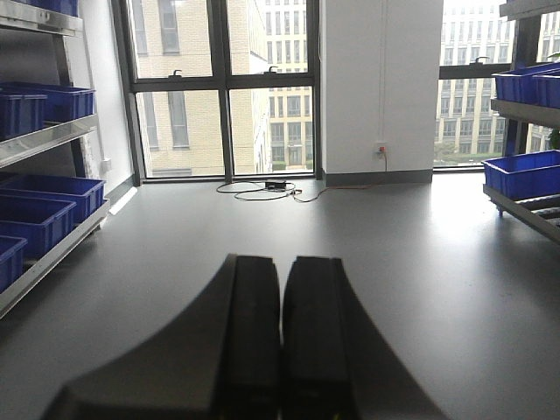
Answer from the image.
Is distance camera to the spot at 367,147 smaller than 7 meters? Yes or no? yes
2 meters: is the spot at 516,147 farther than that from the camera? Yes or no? yes
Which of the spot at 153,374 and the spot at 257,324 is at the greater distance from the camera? the spot at 257,324
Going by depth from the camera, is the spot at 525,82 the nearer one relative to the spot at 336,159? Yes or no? yes
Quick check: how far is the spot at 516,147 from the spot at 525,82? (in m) roughly 0.60 meters
